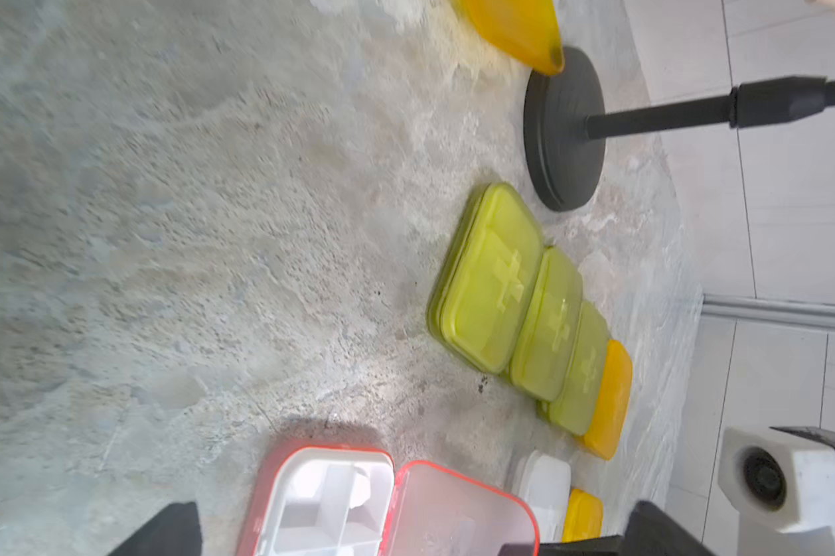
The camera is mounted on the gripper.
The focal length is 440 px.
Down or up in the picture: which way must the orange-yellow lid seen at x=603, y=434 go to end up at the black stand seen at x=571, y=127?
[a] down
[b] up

[b] up

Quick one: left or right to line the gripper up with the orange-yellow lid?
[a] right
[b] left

[a] right

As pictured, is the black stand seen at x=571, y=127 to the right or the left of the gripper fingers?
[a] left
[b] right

[b] right

